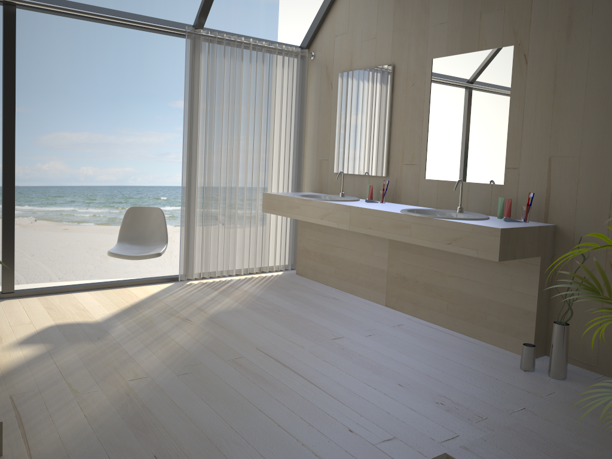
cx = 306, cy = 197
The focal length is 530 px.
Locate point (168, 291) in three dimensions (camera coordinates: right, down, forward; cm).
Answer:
(-108, 74, 416)

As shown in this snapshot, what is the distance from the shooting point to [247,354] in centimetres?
292

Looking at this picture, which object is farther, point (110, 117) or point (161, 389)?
point (110, 117)

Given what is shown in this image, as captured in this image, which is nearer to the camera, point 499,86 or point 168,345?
point 168,345

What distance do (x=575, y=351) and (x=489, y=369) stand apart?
535mm

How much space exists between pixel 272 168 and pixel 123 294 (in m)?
1.67

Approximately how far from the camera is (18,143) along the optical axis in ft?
41.9

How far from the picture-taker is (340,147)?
4614 mm

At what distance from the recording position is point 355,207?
12.1 feet

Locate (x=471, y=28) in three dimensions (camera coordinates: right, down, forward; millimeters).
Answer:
(1101, -1124, 3524)

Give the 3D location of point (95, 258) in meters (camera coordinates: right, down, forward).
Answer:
(-5.49, 1.59, 13.83)

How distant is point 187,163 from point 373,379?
96.1 inches

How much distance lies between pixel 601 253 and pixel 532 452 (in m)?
1.28

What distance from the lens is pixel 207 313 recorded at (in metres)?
3.63

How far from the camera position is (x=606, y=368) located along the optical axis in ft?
9.29

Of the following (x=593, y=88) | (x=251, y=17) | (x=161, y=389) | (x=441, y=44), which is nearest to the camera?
(x=161, y=389)

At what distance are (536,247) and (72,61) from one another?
1299 cm

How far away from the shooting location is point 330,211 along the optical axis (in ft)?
12.8

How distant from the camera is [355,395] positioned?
2.46 metres

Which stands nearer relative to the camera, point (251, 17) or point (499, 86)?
point (499, 86)

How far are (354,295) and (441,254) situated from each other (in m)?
0.98

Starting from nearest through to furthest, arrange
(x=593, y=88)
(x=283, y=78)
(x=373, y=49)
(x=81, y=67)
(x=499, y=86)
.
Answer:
1. (x=593, y=88)
2. (x=499, y=86)
3. (x=373, y=49)
4. (x=283, y=78)
5. (x=81, y=67)

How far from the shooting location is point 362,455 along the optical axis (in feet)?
6.45
